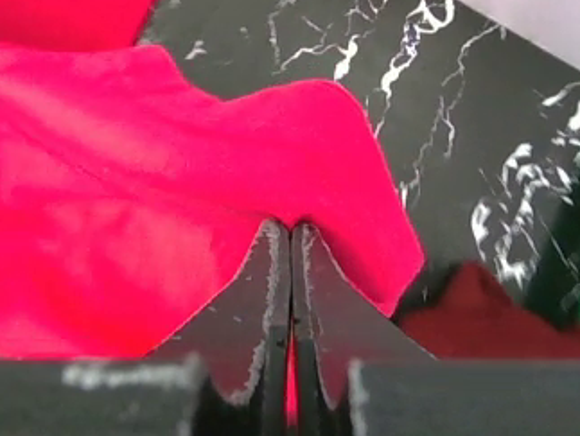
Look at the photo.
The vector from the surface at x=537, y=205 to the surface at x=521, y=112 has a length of 6.7cm.
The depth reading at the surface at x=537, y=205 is 48.3cm.
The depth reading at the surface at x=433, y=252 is 47.3cm.
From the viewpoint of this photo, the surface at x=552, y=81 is 49.4cm away.
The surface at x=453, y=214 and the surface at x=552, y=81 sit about 12.4cm from each other.
